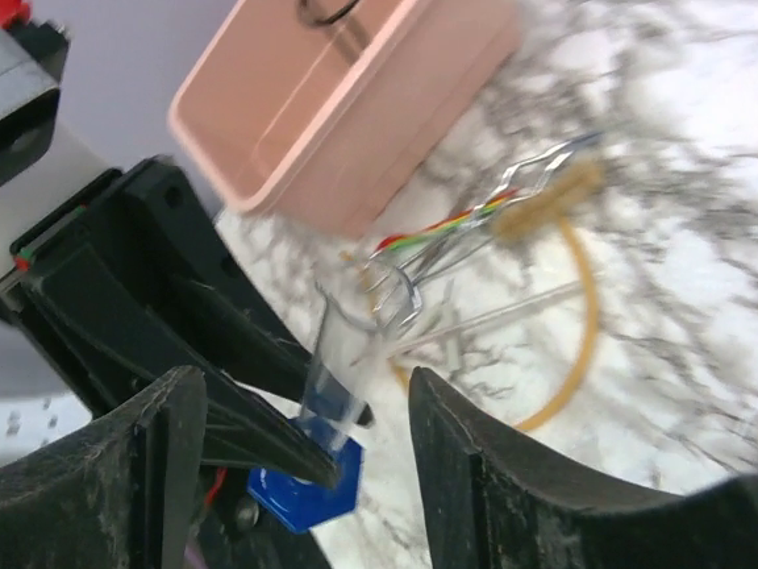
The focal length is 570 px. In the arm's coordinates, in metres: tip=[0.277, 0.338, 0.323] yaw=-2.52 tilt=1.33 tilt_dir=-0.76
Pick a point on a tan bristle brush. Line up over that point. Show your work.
Tan bristle brush: pixel (579, 181)
Spot straight below the gripper: (603, 477)
Error right in the picture ≈ 0.028 m, ignoring height (the point only appears left of the landing spot because of the viewpoint)
Error up in the picture ≈ 0.200 m
Picture right, in the arm's axes = (cos(yaw), sin(yaw)) = (cos(-2.52), sin(-2.52)) = (-0.813, -0.582)
Picture up, in the arm's axes = (-sin(yaw), cos(yaw)) = (0.582, -0.813)
Move = error right × picture right + error up × picture up = 0.028 × (-0.813, -0.582) + 0.200 × (0.582, -0.813) = (0.094, -0.179) m
Goal = tip + move = (0.277, 0.338) + (0.094, -0.179) = (0.371, 0.159) m
Length of the move = √(0.094² + (-0.179)²) = 0.202 m
Already lined up (within 0.02 m)? 0.202 ≥ 0.02, so no
